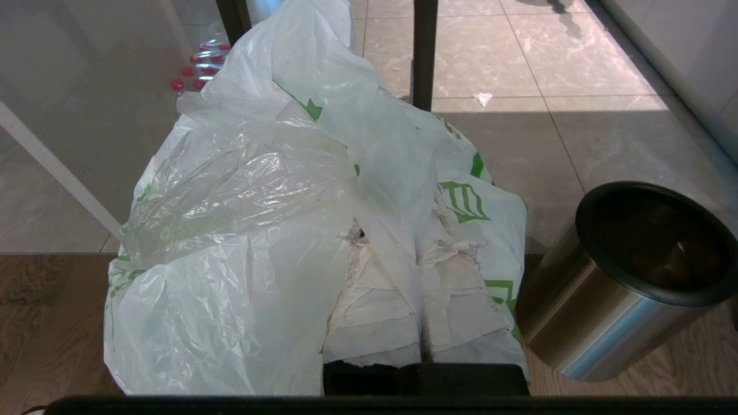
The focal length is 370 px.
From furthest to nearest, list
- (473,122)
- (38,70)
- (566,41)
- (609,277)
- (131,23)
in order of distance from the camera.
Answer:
(566,41) > (473,122) > (131,23) > (38,70) > (609,277)

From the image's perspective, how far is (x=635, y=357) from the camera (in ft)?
1.985

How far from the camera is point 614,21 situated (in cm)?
158.4

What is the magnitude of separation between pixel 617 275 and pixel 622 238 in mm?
122

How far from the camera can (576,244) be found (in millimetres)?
553

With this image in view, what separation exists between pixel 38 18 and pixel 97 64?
0.430ft

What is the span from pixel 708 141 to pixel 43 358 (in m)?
1.800

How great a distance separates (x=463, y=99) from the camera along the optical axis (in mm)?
1253

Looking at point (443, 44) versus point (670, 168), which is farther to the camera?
point (443, 44)

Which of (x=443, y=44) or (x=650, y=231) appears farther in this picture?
(x=443, y=44)

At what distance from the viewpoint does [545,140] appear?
1.110 metres

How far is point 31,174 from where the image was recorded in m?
1.114

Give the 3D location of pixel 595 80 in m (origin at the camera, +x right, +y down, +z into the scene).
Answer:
(0.807, -0.463, 1.306)

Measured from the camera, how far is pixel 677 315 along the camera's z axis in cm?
48.1

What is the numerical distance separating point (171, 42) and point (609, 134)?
1.311 m

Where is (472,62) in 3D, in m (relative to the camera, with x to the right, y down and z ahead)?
(0.392, -0.563, 1.401)

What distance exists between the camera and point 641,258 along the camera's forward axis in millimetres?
578

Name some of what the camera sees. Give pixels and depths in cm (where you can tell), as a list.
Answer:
- trash bag (241, 230)
- steel bin (628, 283): 49.0 cm
